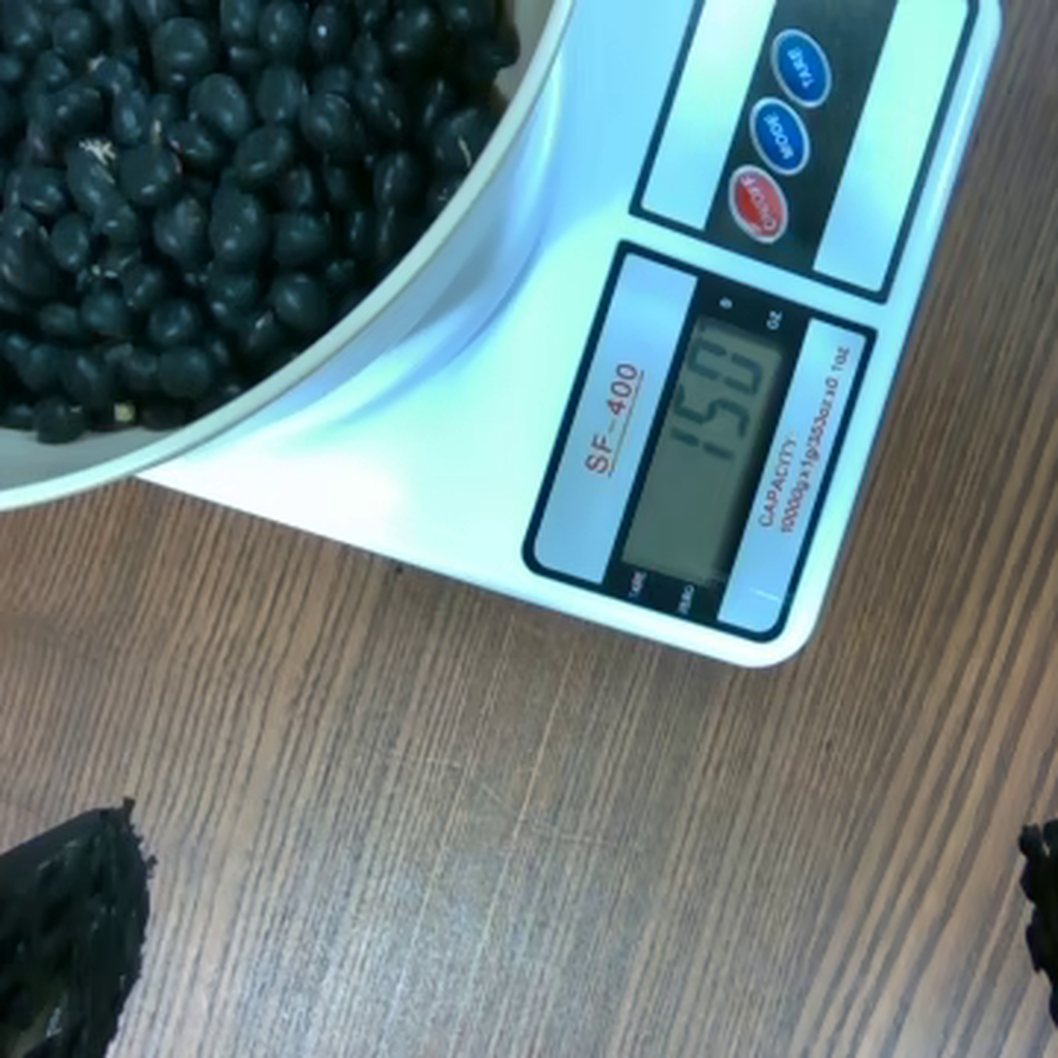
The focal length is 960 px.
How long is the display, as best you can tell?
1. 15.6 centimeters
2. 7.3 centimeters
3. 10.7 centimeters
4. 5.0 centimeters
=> 4
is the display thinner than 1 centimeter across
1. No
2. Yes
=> 1
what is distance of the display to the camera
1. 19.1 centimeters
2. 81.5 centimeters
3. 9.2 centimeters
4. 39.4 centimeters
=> 1
